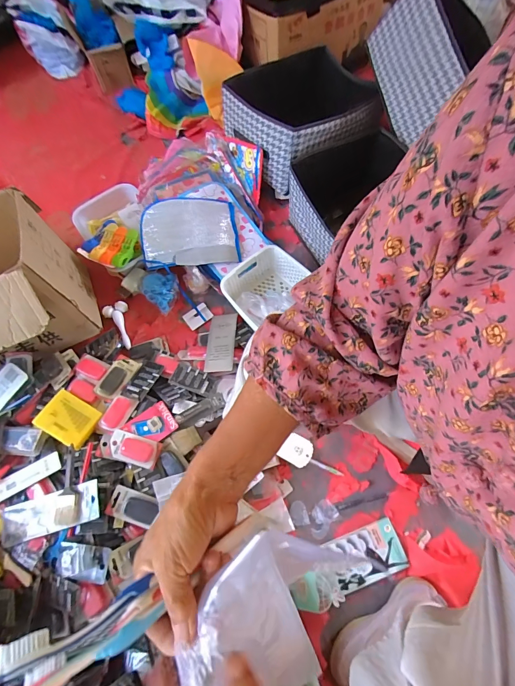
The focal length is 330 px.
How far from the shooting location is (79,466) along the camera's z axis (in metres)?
0.703

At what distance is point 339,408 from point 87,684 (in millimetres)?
646

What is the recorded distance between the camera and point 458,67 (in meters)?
0.744

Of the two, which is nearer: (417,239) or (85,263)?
(417,239)

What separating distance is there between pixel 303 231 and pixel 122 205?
0.568 metres

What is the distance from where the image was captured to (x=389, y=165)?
2.969 ft

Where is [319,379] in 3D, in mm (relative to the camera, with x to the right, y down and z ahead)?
(56, 32, 294)

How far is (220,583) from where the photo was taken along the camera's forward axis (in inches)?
9.02

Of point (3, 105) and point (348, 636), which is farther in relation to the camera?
point (3, 105)

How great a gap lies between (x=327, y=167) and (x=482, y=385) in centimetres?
82.7

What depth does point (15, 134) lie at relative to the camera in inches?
46.20

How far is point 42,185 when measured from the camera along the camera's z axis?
1088 millimetres

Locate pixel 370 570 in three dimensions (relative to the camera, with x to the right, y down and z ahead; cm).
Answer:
(22.5, 45.4, 65.2)

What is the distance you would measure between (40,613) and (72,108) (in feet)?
4.971

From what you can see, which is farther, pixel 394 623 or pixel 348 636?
pixel 348 636

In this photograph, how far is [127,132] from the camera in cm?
118.4

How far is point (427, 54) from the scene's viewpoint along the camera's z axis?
31.27 inches

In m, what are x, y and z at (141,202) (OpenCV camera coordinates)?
(-0.336, -0.410, 0.950)

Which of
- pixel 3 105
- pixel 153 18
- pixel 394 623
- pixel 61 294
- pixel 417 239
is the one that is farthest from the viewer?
pixel 3 105

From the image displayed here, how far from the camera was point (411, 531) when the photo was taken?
0.684 m

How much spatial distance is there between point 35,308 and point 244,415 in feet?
1.879

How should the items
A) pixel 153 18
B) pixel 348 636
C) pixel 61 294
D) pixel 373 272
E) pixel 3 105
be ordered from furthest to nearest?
pixel 3 105 > pixel 153 18 > pixel 61 294 > pixel 348 636 > pixel 373 272

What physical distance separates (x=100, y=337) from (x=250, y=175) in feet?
2.082
